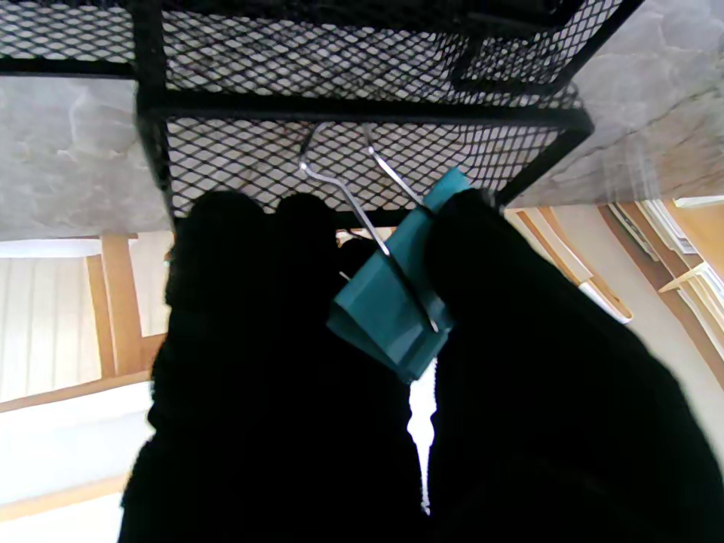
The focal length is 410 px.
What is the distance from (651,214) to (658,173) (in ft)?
0.273

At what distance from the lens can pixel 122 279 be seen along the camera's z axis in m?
0.300

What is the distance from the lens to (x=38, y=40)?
0.125 metres

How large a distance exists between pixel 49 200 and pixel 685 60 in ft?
1.278

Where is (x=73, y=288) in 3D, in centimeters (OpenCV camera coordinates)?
(-19.8, 1.2, 29.1)

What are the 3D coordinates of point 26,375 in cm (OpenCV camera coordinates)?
(-20.6, 6.4, 26.0)

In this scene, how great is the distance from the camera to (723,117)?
0.308 metres

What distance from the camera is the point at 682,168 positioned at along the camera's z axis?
1.275 feet

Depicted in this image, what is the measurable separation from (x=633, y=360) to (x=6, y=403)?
0.323 meters

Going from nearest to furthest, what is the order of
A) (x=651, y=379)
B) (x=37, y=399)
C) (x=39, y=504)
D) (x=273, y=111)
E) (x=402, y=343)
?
(x=651, y=379) < (x=273, y=111) < (x=402, y=343) < (x=39, y=504) < (x=37, y=399)

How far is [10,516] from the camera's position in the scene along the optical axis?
223 mm

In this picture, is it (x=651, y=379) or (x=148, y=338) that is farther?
(x=148, y=338)

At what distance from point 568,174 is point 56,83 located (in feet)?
1.172

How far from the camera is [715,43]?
0.222 metres

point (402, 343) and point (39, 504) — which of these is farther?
point (39, 504)

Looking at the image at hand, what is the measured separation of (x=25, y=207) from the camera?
0.257m

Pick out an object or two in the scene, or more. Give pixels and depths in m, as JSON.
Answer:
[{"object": "clip", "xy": [391, 302], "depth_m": 0.097}]

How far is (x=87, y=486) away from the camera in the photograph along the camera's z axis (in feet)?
0.766
